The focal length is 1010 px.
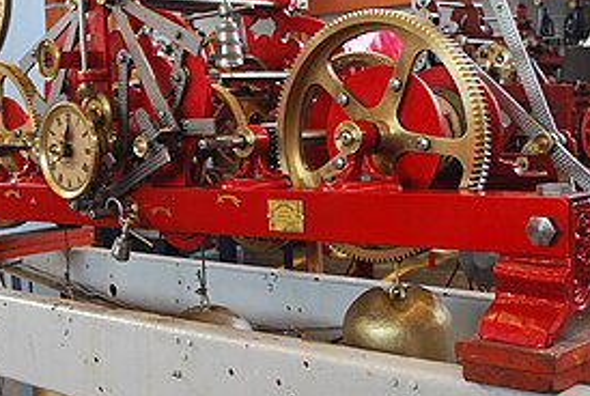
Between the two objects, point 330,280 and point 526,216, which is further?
point 330,280

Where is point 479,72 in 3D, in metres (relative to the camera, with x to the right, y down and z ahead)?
(0.30, -0.20, 1.67)

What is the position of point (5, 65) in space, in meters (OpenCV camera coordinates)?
(-0.70, -0.32, 2.40)

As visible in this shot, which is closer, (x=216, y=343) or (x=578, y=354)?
(x=578, y=354)

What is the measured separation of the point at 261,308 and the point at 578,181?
1253 mm

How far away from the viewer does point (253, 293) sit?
107 inches

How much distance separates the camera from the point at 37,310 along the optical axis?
2.06 m

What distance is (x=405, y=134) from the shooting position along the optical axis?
1.71 metres

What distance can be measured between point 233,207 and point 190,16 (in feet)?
2.38

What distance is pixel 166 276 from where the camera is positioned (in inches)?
116

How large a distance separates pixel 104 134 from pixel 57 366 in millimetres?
485

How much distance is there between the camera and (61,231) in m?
3.22

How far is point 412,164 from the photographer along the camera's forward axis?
173cm

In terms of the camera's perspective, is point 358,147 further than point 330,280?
No

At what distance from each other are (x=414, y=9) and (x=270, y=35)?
469mm

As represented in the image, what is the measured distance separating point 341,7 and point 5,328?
9910 mm

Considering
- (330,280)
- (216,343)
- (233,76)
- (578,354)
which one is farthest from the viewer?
(330,280)

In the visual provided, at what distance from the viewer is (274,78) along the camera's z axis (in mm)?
2168

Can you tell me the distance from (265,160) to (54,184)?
18.2 inches

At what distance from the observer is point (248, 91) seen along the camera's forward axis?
7.18ft

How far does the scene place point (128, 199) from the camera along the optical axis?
213 cm

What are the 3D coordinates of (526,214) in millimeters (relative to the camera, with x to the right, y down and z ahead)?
(334, 23, 1510)

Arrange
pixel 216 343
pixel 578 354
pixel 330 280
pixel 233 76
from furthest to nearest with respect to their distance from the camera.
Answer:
pixel 330 280
pixel 233 76
pixel 216 343
pixel 578 354
